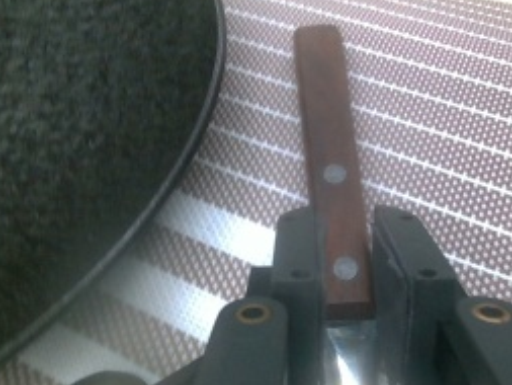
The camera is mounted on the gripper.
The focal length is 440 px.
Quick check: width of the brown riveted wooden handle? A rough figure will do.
around 1 cm
